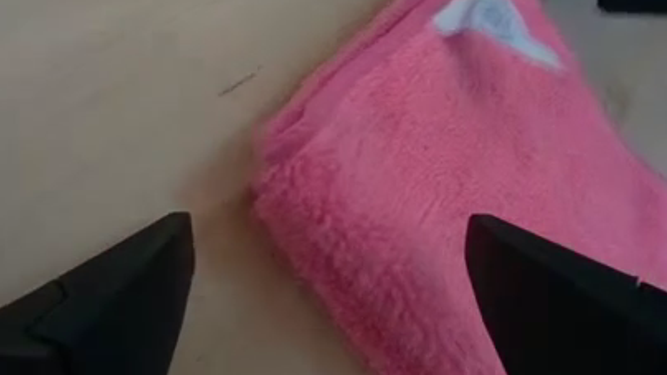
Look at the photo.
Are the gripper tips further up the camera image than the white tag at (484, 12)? No.
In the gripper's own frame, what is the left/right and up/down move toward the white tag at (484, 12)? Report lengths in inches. Right by 2.1in, up by 1.5in.
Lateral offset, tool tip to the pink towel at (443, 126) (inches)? Right by 1.3in.
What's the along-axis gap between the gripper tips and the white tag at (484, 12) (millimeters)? Roughly 82mm.
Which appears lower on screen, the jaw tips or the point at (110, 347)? The point at (110, 347).
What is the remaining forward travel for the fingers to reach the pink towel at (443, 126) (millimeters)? Roughly 50mm.
